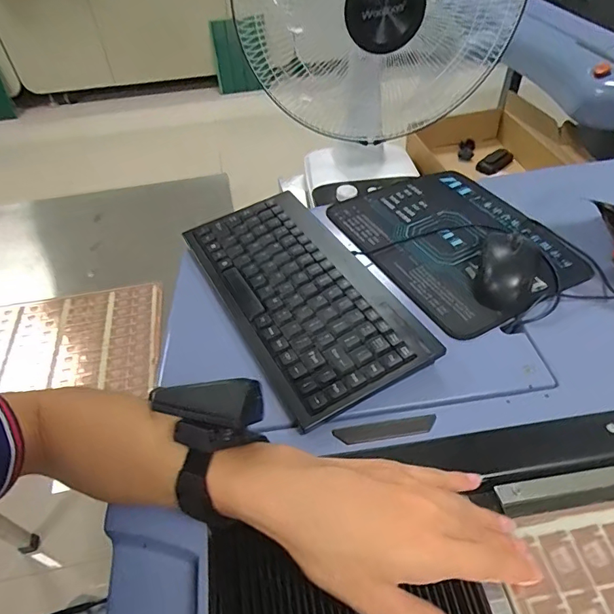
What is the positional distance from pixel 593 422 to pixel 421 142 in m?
0.933

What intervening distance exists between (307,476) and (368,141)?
2.618 ft

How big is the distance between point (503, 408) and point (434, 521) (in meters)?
0.156

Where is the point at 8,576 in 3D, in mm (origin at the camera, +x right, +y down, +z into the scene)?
(-739, 666, 1118)

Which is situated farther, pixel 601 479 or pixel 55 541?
pixel 55 541

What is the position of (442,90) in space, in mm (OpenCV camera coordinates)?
(255, -409, 852)

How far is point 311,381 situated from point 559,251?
1.121ft

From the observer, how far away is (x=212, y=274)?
0.499 m

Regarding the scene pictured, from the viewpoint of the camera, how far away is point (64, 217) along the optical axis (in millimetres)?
1033

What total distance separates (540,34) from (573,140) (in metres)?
0.555

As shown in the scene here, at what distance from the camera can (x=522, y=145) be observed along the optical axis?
3.882 ft

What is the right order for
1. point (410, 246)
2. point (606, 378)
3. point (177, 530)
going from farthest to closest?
point (410, 246)
point (606, 378)
point (177, 530)

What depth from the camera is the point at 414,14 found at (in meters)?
0.703

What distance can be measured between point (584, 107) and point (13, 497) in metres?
1.833

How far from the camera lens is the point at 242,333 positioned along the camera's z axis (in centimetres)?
43.9

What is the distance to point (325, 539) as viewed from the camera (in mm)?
258

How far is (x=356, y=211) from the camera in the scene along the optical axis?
0.584 meters

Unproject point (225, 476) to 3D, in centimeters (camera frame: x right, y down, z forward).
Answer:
(-5.0, 10.4, 27.7)

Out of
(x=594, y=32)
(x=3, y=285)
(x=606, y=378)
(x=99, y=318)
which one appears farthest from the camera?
(x=594, y=32)

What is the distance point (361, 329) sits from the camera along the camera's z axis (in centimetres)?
41.7

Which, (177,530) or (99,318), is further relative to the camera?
(99,318)

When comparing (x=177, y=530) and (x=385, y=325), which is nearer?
(x=177, y=530)

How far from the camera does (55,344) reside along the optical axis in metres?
0.825
